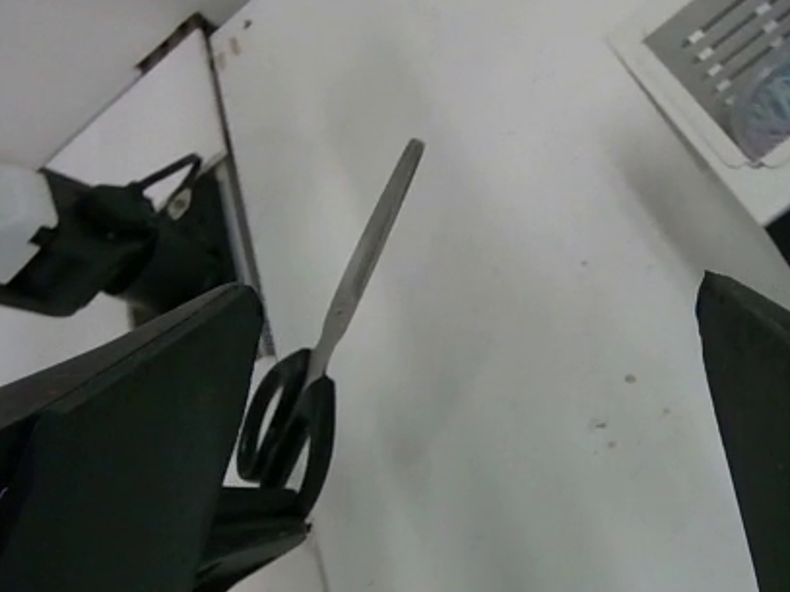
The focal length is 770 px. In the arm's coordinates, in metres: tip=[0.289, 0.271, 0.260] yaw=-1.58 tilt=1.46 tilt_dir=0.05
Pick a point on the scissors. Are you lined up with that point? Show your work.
Scissors: at (296, 385)
Going straight down, the gripper lands at: (767, 505)
Gap right in the image ≈ -0.140 m
Gap up in the image ≈ 0.035 m
Image right, in the arm's axes = (cos(yaw), sin(yaw)) = (cos(-1.58), sin(-1.58)) = (-0.009, -1.000)
Image up, in the arm's axes = (-sin(yaw), cos(yaw)) = (1.000, -0.009)
Move = gap right × image right + gap up × image up = -0.140 × (-0.009, -1.000) + 0.035 × (1.000, -0.009) = (0.036, 0.140) m
Target = tip + move = (0.289, 0.271) + (0.036, 0.140) = (0.325, 0.411) m
Distance to move = √(0.036² + 0.140²) = 0.145 m
Lined up (within 0.02 m)? 0.145 ≥ 0.02, so no
